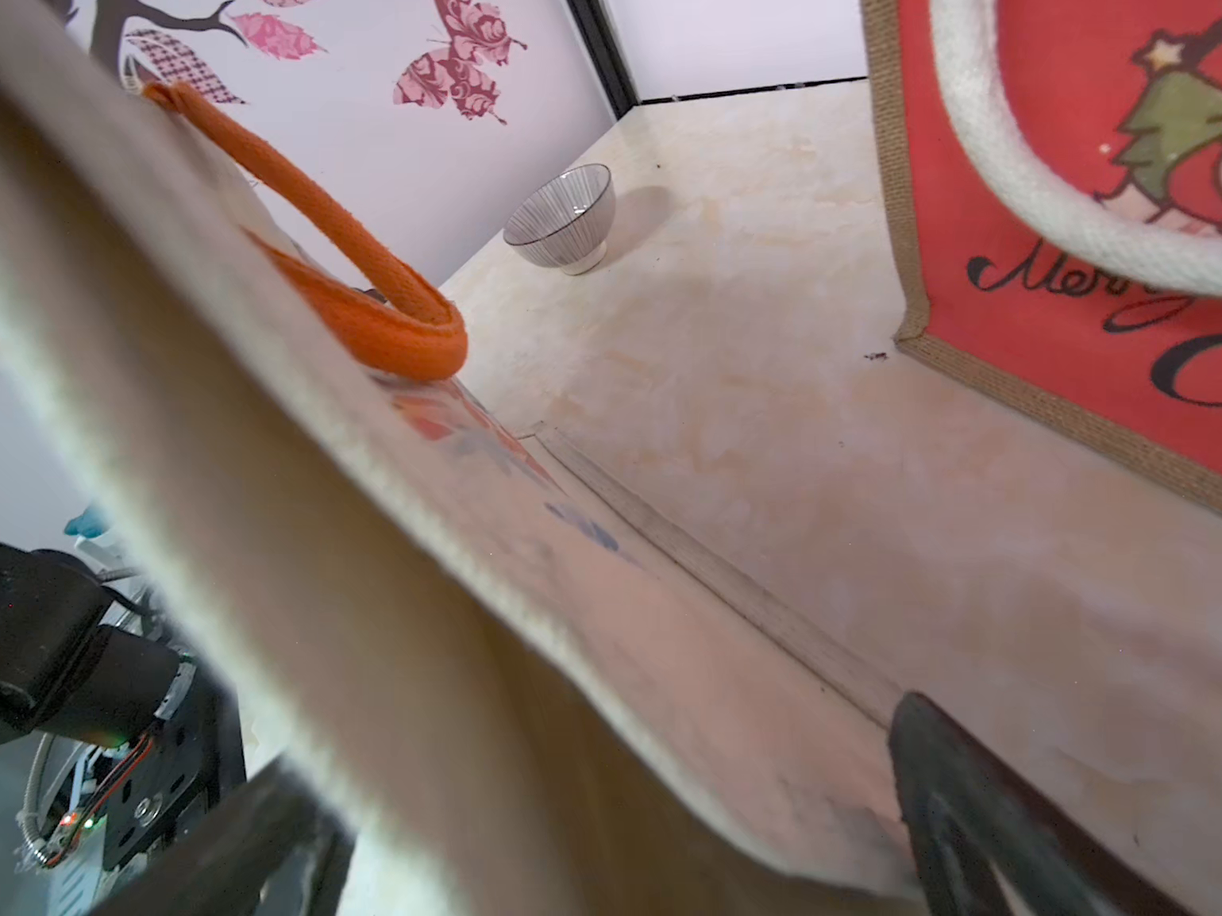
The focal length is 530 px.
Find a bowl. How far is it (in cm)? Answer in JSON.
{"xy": [566, 236], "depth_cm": 46.3}
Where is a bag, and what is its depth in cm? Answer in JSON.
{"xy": [1143, 150], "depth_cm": 17.0}
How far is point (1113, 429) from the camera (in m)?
0.220
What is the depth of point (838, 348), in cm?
32.2
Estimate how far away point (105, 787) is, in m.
0.345
